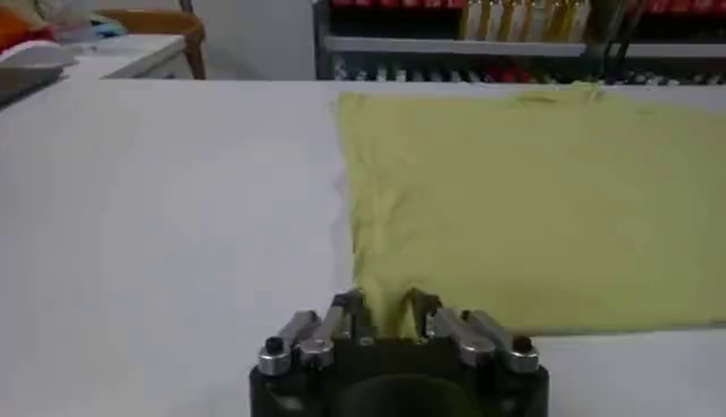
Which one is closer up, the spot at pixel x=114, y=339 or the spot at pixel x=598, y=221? That's the spot at pixel x=114, y=339.
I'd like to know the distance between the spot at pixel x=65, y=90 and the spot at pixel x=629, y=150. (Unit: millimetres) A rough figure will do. About 778 millimeters.
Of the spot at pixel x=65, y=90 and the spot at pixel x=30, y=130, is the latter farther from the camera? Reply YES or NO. NO.
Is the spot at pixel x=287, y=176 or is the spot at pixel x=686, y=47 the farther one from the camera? The spot at pixel x=686, y=47 lies farther out.
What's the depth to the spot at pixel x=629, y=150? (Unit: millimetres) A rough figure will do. 433 millimeters, roughly.
